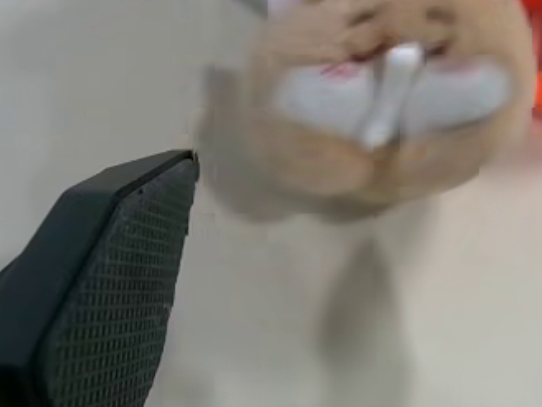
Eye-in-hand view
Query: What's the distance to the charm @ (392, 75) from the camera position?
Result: Its depth is about 13.2 centimetres.
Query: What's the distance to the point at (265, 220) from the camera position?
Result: Its depth is about 21.1 centimetres.
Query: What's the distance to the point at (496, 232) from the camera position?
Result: Its depth is about 19.7 centimetres.
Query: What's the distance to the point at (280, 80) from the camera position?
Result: Its depth is about 14.0 centimetres.
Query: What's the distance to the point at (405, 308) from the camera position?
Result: Its depth is about 19.2 centimetres.
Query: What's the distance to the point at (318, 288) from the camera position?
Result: Its depth is about 19.9 centimetres.
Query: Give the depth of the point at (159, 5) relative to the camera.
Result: I'd estimate 26.4 centimetres.
